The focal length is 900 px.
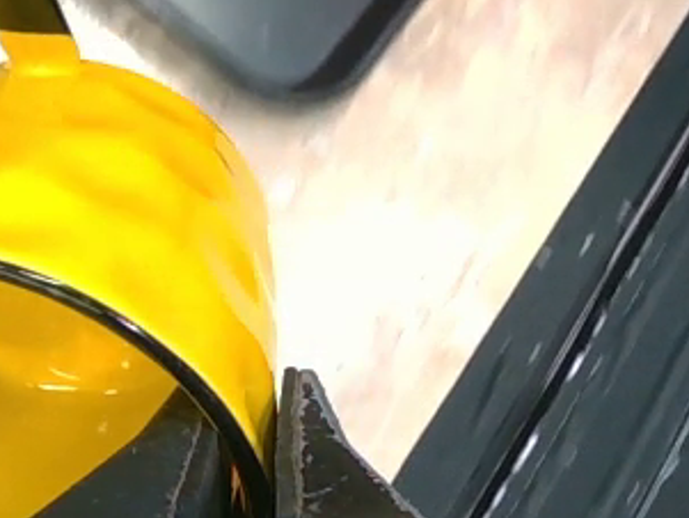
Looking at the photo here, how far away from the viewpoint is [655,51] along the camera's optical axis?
446 mm

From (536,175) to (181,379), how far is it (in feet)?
1.07

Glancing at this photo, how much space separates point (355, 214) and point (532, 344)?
99 millimetres

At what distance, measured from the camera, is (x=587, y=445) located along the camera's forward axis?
15.60 inches

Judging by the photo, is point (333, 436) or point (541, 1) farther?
point (541, 1)

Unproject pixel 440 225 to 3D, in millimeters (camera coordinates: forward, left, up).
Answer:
(388, -41, 15)

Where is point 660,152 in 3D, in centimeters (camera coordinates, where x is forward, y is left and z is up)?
(43.9, -15.3, 5.2)

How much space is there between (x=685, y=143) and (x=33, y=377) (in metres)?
0.36

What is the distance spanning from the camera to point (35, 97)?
0.14m

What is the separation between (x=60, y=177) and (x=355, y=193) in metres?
0.26

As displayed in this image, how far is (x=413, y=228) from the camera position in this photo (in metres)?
0.38

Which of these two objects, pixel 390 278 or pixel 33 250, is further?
pixel 390 278

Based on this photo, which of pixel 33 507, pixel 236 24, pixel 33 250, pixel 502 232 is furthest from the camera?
pixel 502 232

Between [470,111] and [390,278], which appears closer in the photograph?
[390,278]

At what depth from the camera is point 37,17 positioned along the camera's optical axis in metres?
0.14

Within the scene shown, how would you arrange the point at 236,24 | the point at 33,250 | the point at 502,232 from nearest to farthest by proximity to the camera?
1. the point at 33,250
2. the point at 236,24
3. the point at 502,232

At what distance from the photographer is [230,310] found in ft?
0.40

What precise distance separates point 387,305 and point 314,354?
3.8 centimetres

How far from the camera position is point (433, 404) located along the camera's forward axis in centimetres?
37.6

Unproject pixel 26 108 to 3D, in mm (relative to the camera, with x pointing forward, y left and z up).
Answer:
(133, 48, 23)

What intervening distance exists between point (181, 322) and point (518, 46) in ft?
1.11

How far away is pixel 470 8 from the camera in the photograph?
40.9 cm

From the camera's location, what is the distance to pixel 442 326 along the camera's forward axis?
0.38 m
